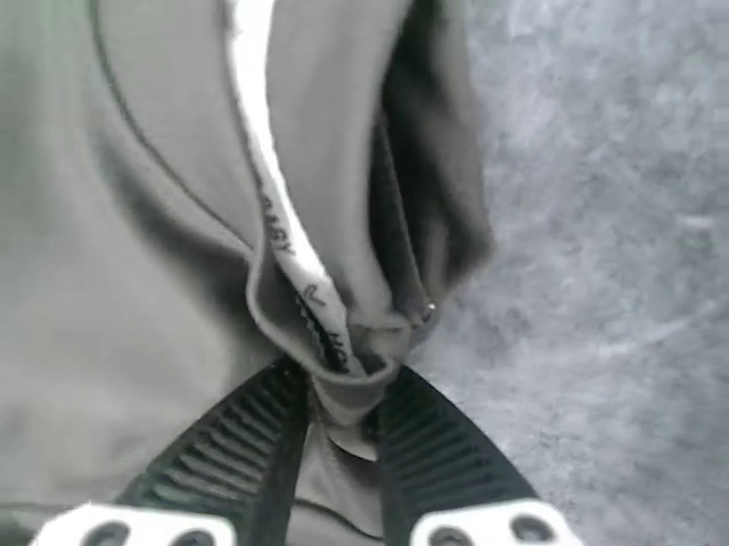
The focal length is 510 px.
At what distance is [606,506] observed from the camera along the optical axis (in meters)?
0.138

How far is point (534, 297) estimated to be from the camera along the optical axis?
0.114 m

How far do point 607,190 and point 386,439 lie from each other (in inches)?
2.65

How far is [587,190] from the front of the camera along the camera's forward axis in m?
0.106

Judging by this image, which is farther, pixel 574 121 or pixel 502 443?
pixel 502 443

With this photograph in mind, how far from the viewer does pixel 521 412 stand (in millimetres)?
126

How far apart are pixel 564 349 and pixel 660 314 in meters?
0.022

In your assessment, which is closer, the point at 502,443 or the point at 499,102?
the point at 499,102

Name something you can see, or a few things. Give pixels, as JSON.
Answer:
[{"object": "olive shirt", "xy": [137, 228]}]

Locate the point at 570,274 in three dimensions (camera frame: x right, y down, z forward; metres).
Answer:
(0.042, 0.000, 0.112)

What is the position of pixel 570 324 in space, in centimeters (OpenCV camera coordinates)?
(4.4, 1.2, 11.7)

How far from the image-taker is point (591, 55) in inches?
3.79

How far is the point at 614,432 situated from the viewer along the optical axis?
12.9cm

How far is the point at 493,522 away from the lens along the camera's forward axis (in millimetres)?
76

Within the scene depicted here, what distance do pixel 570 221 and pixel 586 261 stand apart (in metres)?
0.010

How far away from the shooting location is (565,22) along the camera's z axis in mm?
94

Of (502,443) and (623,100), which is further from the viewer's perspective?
(502,443)

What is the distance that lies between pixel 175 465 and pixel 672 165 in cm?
10.9
